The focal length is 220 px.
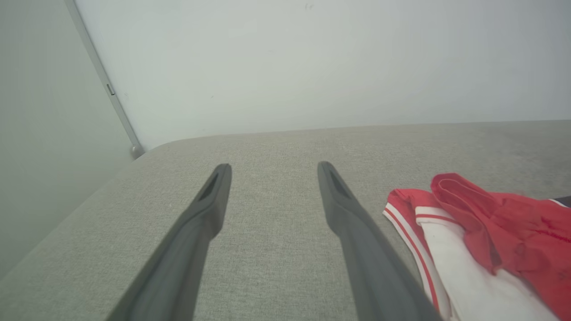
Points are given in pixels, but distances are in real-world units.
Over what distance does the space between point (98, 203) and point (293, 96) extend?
0.522 metres

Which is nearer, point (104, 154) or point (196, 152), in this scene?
point (196, 152)

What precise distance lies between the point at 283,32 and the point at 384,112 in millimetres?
368

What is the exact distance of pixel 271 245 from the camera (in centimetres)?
23.0

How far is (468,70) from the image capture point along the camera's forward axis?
0.560m

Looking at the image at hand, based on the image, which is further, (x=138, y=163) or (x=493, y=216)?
(x=138, y=163)

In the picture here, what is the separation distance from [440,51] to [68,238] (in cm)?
84.2

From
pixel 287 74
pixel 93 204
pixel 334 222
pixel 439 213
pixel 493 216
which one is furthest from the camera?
pixel 287 74

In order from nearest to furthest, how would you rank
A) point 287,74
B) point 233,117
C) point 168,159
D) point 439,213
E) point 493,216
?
point 493,216
point 439,213
point 168,159
point 287,74
point 233,117

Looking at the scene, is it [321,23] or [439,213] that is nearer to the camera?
[439,213]

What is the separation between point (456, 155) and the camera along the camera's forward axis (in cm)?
33.0

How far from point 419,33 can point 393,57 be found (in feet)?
0.261

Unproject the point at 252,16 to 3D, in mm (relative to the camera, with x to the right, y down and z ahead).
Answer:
(-86, -362, 564)

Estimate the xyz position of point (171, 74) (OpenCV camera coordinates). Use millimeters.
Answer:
(-357, -249, 667)

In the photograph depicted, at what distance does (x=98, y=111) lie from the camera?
2.180 feet

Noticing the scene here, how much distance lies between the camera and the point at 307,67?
609mm

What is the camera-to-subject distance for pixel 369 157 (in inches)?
13.74

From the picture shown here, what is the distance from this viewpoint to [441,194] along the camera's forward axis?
20.7 cm

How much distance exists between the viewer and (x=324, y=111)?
0.665 meters

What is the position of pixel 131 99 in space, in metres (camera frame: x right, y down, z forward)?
(-0.526, -0.187, 0.727)

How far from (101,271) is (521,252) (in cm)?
39.3

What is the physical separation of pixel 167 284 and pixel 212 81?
0.688m

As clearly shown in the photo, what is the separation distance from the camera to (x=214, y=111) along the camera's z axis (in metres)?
0.714
